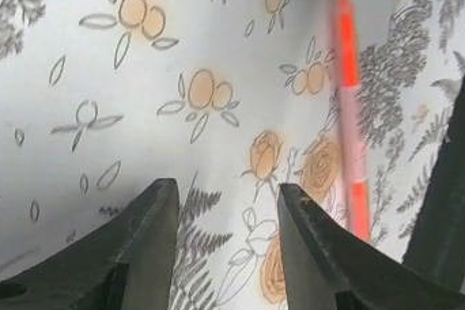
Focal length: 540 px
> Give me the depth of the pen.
22.2 centimetres
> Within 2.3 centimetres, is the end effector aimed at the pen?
No
